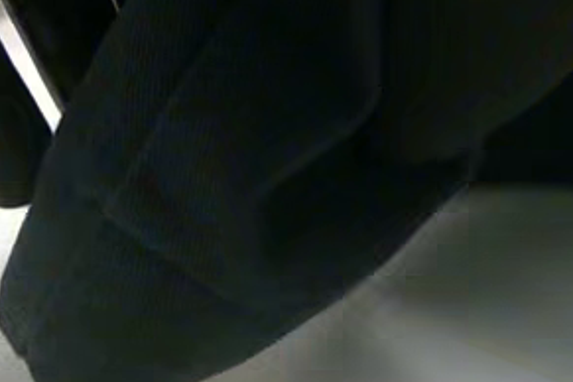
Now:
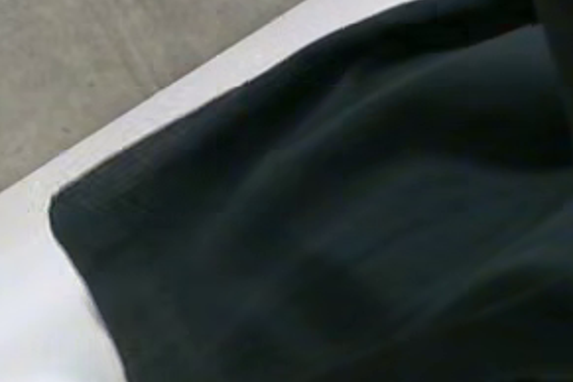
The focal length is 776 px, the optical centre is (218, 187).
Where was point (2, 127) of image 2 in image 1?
out of view
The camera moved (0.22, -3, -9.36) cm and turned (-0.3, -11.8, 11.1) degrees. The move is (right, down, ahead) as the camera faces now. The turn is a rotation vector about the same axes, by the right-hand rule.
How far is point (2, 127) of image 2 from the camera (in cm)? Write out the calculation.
In image 1: out of view, so can't triangulate
Depth by eye ≈ 67.1 cm
